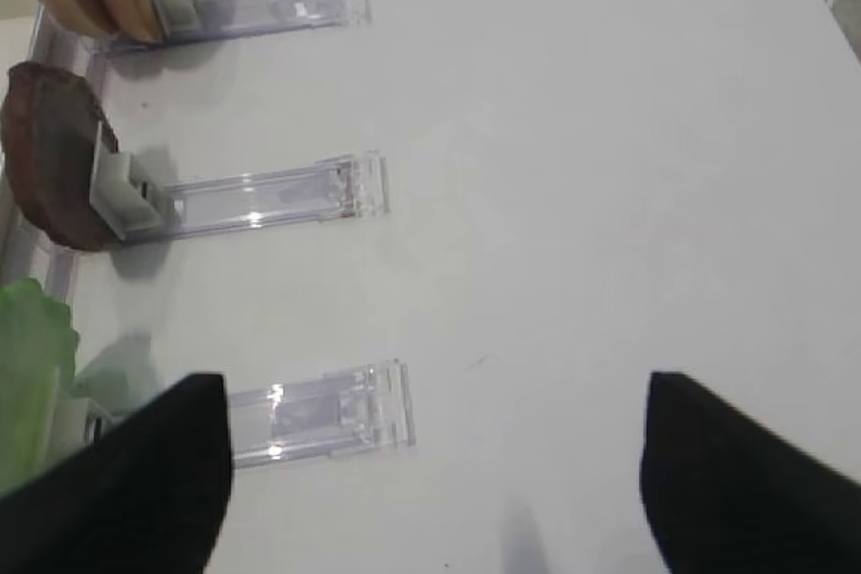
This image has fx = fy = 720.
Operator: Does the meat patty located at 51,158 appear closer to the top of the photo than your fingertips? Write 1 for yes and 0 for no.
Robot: 1
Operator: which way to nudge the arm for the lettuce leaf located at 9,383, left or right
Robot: left
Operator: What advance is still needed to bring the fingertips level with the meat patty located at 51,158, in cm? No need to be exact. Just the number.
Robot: 19
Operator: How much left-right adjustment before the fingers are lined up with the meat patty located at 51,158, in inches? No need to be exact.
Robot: left 6
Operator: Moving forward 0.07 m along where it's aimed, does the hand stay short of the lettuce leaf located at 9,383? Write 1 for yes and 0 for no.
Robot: 1
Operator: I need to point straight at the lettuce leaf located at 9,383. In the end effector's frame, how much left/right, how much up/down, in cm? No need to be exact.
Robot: left 14, then down 6
